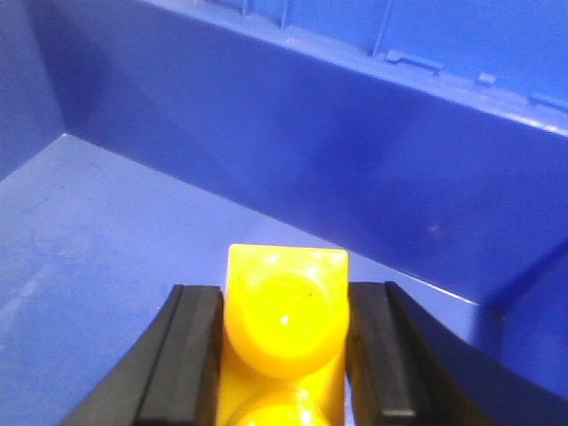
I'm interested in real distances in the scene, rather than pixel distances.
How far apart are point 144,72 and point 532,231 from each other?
0.305 metres

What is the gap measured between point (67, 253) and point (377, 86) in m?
0.269

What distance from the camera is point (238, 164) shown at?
37.1cm

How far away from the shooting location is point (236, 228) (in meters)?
0.386

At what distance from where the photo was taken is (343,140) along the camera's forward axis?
0.313 meters

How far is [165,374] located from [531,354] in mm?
276

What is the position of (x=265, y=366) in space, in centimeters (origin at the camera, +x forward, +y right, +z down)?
(9.2, -0.4, 3.5)

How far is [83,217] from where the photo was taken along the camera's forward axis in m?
0.378

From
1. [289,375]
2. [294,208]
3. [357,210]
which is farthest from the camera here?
[294,208]

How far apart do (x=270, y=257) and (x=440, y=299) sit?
293mm

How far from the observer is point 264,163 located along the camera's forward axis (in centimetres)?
35.8

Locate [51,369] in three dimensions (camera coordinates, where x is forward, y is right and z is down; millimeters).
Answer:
(294, -155, 113)

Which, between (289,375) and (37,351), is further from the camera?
(37,351)

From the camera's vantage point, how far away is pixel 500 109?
0.259 meters

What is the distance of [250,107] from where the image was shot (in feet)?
1.076

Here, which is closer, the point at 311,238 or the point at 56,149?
the point at 311,238

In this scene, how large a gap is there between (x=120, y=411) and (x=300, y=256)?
51 millimetres

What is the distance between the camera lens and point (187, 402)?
0.252 feet

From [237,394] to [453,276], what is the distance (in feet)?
0.941

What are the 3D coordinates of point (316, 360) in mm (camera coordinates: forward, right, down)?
(92, 6, 34)

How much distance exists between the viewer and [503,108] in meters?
0.260

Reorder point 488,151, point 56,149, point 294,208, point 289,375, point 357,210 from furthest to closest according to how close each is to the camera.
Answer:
1. point 56,149
2. point 294,208
3. point 357,210
4. point 488,151
5. point 289,375

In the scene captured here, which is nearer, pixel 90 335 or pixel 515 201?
pixel 515 201
